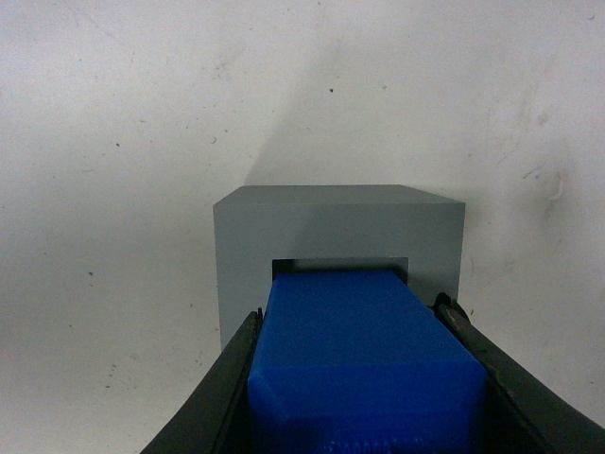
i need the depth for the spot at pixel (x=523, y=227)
approximately 22.1 cm

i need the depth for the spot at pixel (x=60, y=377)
approximately 22.3 cm

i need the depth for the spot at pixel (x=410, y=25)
approximately 19.8 cm

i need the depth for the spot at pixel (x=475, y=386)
approximately 7.1 cm

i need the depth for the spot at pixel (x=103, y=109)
approximately 19.8 cm

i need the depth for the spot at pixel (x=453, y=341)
approximately 7.7 cm

